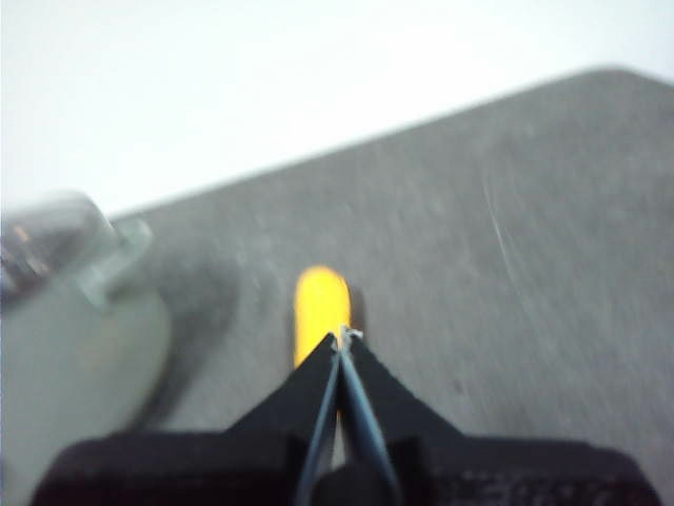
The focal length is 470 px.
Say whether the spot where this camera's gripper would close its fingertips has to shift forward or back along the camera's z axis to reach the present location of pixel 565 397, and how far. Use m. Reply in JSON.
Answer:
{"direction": "forward", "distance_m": 0.154}

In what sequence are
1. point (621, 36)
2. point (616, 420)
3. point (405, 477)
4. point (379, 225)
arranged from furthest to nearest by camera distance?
point (621, 36) > point (379, 225) > point (616, 420) > point (405, 477)

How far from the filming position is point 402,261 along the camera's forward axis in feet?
1.452

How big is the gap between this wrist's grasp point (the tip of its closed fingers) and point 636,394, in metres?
0.221

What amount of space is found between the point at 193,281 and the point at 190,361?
136 mm

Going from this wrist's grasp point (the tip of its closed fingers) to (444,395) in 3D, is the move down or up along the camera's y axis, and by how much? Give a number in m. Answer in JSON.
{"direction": "down", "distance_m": 0.062}

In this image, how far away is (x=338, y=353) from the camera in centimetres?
11.3

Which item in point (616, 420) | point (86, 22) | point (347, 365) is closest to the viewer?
point (347, 365)

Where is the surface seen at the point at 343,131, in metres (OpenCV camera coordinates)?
(-0.002, -0.188, 0.741)

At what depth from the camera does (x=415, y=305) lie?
15.14 inches

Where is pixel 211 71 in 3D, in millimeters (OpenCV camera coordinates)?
(-190, -256, 676)

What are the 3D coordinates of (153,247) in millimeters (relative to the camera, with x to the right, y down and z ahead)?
(-259, -6, 642)

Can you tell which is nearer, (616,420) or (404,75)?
(616,420)

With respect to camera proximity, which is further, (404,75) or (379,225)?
(404,75)

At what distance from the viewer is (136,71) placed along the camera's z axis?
26.28 inches

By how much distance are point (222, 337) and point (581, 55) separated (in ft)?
2.149

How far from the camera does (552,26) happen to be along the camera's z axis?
68.2cm

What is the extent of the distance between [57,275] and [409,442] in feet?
0.978

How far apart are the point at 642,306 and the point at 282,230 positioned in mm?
380

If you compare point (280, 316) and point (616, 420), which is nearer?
point (616, 420)

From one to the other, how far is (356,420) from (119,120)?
2.395ft

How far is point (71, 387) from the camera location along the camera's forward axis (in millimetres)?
299

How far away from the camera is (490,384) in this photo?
0.982 feet

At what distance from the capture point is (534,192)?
47.9cm

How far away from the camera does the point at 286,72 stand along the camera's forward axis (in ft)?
2.250

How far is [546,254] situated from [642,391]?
0.146 metres

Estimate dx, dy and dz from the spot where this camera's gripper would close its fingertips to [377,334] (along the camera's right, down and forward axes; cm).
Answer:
(2.4, 3.5, 24.5)
